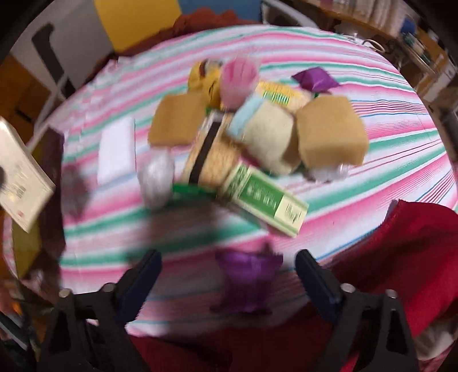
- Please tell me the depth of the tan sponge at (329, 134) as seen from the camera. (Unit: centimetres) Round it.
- The camera is separated from the tan sponge at (329, 134) by 11 centimetres.
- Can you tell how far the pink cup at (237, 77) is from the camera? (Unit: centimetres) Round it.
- The depth of the pink cup at (237, 77) is 13 centimetres.
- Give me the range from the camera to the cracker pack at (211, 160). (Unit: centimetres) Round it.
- Measured from the camera, the cracker pack at (211, 160) is 17 centimetres away.
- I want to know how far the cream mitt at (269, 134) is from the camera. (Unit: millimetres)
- The camera sees the cream mitt at (269, 134) at a depth of 140 millimetres.
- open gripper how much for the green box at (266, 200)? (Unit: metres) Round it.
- The estimated width of the green box at (266, 200) is 0.03 metres.
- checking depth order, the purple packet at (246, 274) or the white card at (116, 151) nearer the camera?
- Between the purple packet at (246, 274) and the white card at (116, 151), the one more in the foreground is the purple packet.
